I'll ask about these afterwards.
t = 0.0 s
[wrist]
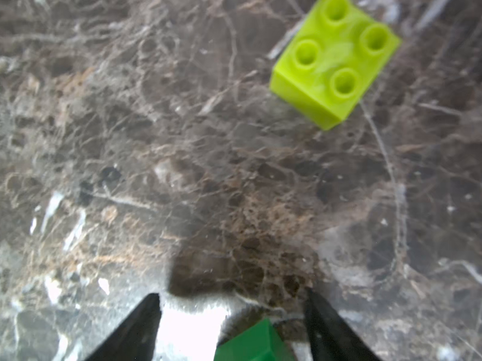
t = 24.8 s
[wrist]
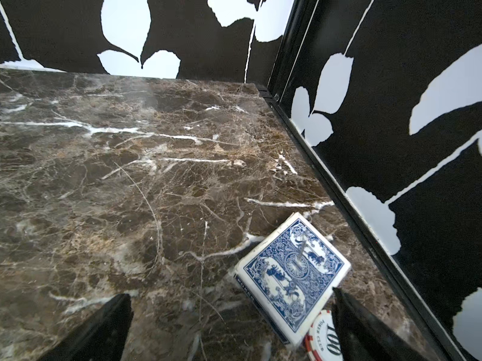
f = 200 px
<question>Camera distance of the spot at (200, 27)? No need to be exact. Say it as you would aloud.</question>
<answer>thirty-seven centimetres</answer>
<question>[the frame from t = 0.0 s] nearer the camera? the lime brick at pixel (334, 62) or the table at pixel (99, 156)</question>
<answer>the lime brick</answer>
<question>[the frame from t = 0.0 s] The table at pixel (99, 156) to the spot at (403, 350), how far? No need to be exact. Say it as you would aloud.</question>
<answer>seventeen centimetres</answer>
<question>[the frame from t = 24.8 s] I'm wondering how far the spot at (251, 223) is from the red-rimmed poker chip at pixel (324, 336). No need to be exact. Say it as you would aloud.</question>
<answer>eleven centimetres</answer>
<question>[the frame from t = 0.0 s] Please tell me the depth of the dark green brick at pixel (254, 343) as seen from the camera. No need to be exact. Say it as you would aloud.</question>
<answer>nine centimetres</answer>
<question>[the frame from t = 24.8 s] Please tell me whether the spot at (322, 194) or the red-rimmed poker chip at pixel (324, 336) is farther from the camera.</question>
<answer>the spot at (322, 194)</answer>
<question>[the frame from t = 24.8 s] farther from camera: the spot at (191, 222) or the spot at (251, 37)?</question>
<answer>the spot at (251, 37)</answer>
